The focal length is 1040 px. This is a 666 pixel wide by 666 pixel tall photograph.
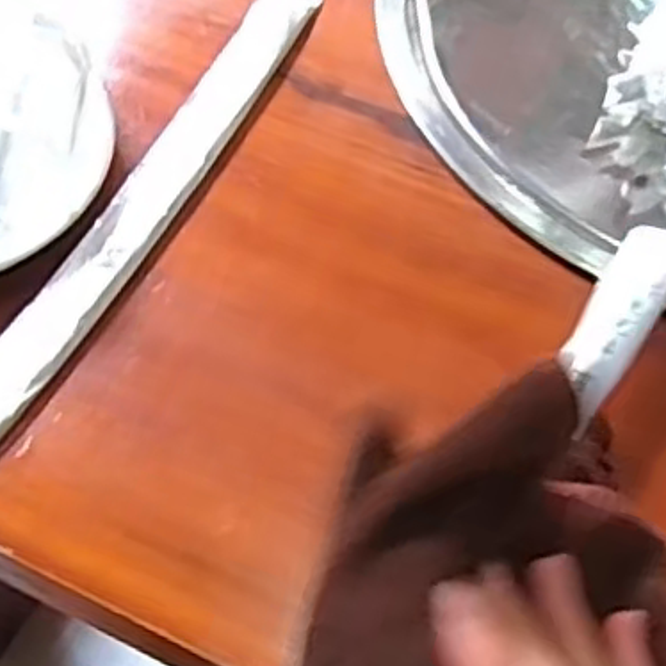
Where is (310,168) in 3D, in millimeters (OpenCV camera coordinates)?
(-10, -71, 452)

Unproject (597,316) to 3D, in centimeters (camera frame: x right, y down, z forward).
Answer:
(9.6, -0.6, 38.2)

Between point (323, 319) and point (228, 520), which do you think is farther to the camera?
point (323, 319)

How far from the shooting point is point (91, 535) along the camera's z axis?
1.177 ft

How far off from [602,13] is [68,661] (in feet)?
2.69

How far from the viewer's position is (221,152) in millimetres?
450

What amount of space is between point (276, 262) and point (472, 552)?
0.603ft

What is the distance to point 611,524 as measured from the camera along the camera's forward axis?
33.6cm

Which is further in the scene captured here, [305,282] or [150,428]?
[305,282]

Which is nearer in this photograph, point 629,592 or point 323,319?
point 629,592

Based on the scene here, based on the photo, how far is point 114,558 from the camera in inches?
14.02

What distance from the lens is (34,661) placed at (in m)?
1.04

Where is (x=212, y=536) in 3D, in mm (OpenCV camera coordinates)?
(-42, 72, 363)

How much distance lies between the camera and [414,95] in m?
0.47

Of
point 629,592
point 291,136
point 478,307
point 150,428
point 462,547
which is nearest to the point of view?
point 462,547

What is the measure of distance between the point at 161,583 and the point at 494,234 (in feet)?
0.64

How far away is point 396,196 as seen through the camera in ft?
1.46

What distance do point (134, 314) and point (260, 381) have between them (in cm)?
5.7

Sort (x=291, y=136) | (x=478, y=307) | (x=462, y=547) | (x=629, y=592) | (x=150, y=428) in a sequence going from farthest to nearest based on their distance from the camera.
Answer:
(x=291, y=136)
(x=478, y=307)
(x=150, y=428)
(x=629, y=592)
(x=462, y=547)

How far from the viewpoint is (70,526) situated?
1.179 feet

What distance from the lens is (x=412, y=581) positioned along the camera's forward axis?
0.26m

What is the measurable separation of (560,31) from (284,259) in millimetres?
210
